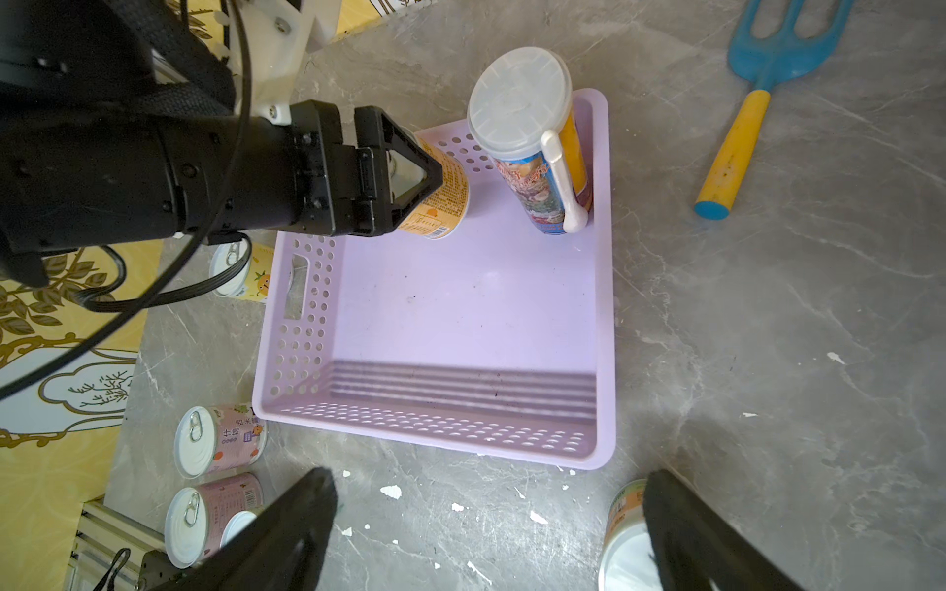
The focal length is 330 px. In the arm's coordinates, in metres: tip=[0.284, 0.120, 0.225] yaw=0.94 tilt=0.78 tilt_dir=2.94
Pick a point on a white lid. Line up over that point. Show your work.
White lid: pixel (521, 101)
Where the gripper would land: (578, 416)
Gap right in the picture ≈ -0.006 m
Gap up in the picture ≈ 0.185 m
Picture right, in the arm's axes = (cos(yaw), sin(yaw)) = (cos(0.94), sin(0.94)) = (0.590, 0.808)
Picture up, in the arm's axes = (-sin(yaw), cos(yaw)) = (-0.808, 0.590)
Move = gap right × picture right + gap up × picture up = -0.006 × (0.590, 0.808) + 0.185 × (-0.808, 0.590) = (-0.153, 0.104) m
Target = tip + move = (0.284, 0.120) + (-0.153, 0.104) = (0.131, 0.224) m
Length of the move = √((-0.153)² + 0.104²) = 0.185 m
Lined up to begin with (within 0.02 m)? 0.185 ≥ 0.02, so no
